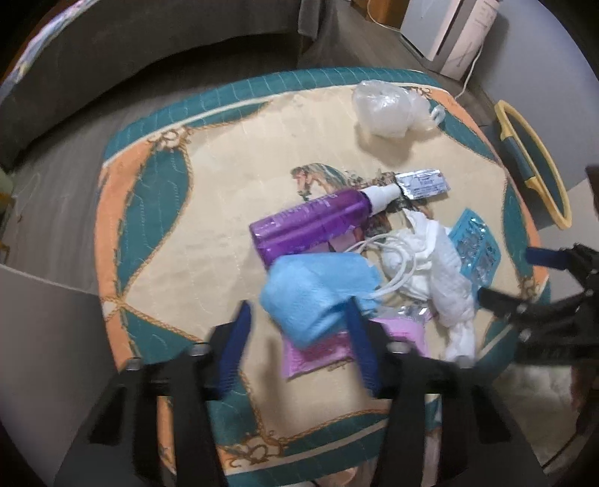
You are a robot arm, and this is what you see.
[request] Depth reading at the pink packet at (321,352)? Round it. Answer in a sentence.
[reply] It's 6 inches away.
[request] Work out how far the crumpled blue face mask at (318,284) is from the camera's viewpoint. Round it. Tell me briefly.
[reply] Depth: 5 inches.
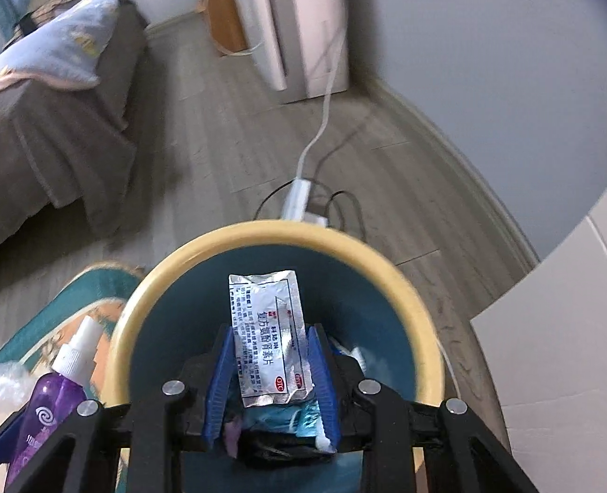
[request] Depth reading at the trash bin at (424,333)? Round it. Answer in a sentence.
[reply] It's 8 inches away.
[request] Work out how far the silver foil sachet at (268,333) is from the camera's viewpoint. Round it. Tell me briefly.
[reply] Depth: 4 inches.
